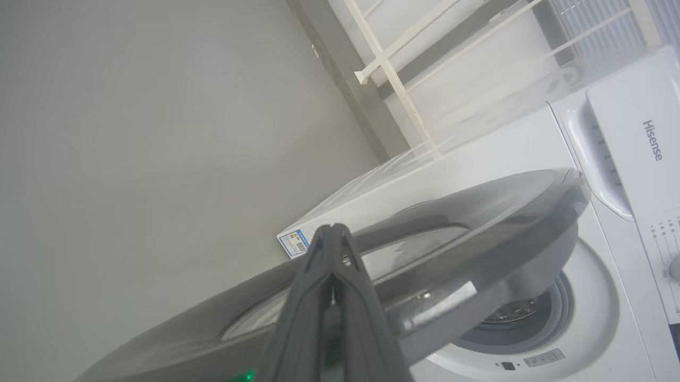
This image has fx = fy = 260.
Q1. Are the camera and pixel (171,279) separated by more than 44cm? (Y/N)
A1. Y

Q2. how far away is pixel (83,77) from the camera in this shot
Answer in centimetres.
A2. 55.7cm

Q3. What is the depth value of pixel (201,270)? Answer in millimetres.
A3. 603mm

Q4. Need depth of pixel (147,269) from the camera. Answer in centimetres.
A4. 53.5cm

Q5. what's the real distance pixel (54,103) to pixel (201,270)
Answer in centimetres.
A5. 47.5cm

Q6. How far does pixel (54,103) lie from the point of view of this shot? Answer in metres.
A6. 0.509m

